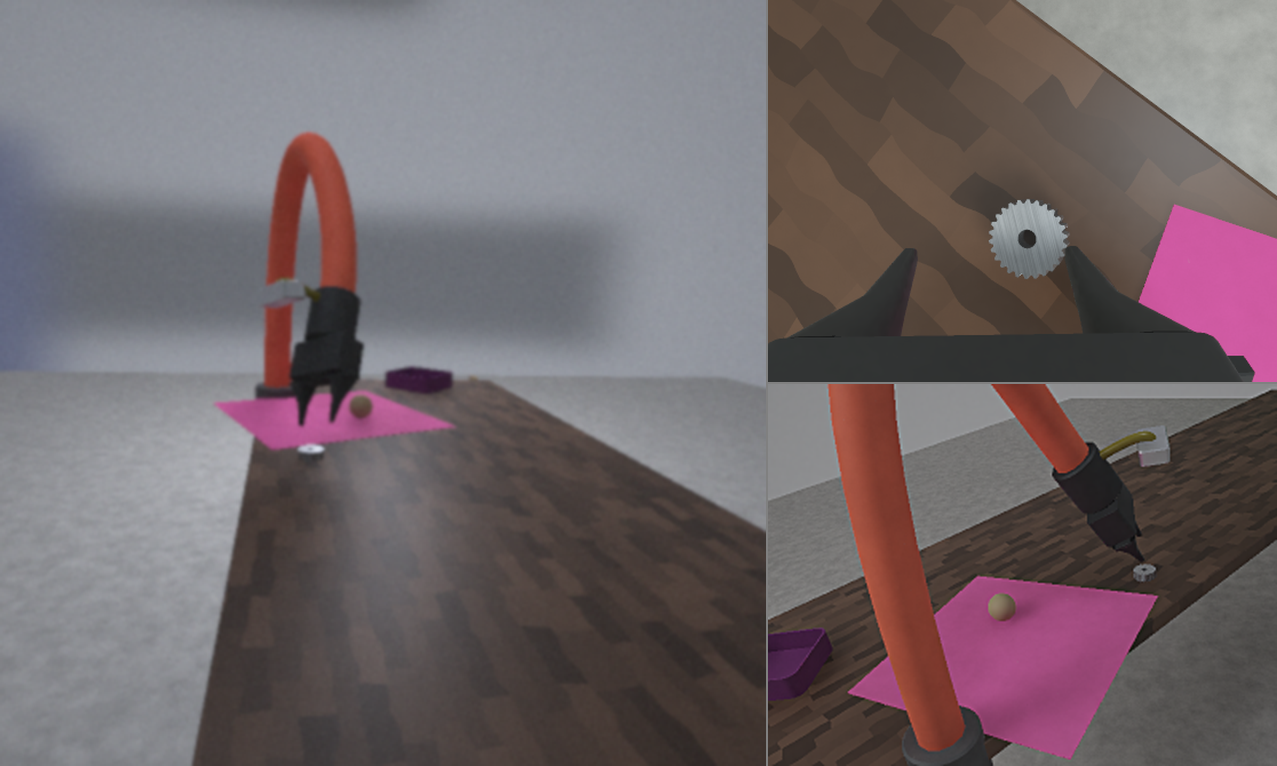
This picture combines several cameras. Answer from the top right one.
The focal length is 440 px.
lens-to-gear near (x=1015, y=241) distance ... 201mm
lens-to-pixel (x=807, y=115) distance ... 238mm
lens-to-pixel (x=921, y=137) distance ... 225mm
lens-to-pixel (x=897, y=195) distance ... 227mm
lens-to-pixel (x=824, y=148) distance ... 236mm
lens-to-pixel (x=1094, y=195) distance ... 207mm
